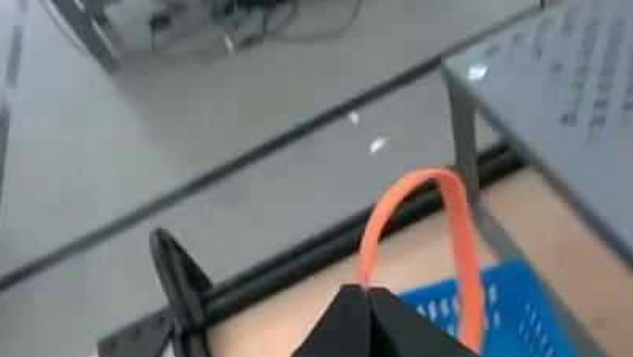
The spot at pixel (443, 203) sits 0.38 meters from the camera.
The estimated depth of the spot at pixel (278, 81) from the camera is 1.99 meters.
Of the spot at pixel (579, 199) and the spot at pixel (2, 175), the lower depth value goes to the spot at pixel (579, 199).
Seen from the camera, the spot at pixel (616, 191) lies at a depth of 0.19 meters.
